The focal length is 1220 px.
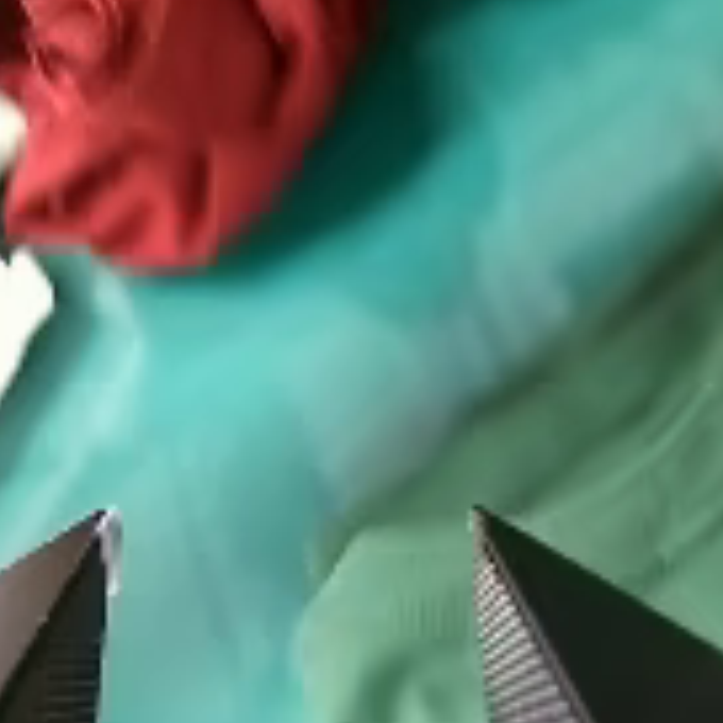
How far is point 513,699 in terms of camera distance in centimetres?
14.6

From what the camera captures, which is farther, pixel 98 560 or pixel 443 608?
pixel 443 608

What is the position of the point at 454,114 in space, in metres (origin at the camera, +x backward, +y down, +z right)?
(-0.394, -0.079, 0.029)

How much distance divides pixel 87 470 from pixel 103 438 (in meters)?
0.013

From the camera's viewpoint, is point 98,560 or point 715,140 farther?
point 715,140

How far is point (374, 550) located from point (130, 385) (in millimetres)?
122

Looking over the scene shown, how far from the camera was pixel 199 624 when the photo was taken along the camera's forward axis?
376mm

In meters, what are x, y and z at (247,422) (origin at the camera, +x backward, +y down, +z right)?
(-0.396, 0.020, -0.037)

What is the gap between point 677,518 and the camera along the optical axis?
315 mm

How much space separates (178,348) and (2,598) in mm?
294

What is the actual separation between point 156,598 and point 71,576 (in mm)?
256

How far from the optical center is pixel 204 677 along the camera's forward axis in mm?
369

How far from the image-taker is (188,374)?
1.368 ft

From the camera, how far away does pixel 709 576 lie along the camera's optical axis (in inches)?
12.11

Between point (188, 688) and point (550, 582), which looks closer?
point (550, 582)

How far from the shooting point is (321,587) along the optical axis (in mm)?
361

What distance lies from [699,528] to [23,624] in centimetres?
22.0

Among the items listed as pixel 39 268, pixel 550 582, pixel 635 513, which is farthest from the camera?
pixel 39 268

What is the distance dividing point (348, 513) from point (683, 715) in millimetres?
259

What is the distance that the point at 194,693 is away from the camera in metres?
0.369

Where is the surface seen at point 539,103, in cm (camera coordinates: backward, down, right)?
(-37.9, -7.8, 5.4)

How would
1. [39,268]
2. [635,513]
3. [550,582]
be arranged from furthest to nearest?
[39,268], [635,513], [550,582]

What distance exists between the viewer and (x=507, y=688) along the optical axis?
5.81 inches
